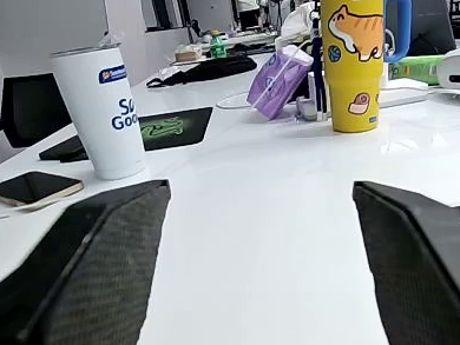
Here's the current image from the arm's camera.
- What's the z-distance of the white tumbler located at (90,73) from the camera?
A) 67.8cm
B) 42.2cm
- B) 42.2cm
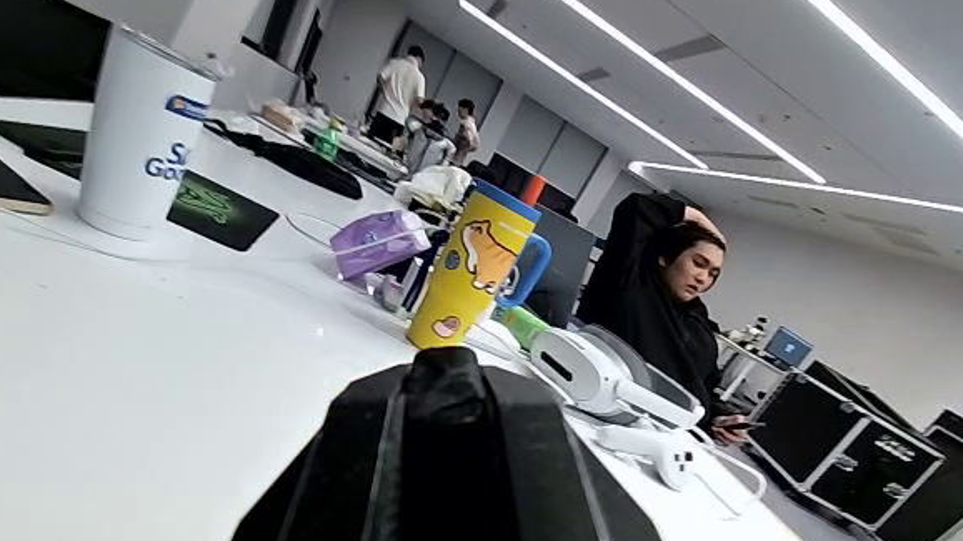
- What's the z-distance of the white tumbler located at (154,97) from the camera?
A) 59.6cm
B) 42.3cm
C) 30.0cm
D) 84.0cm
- B) 42.3cm
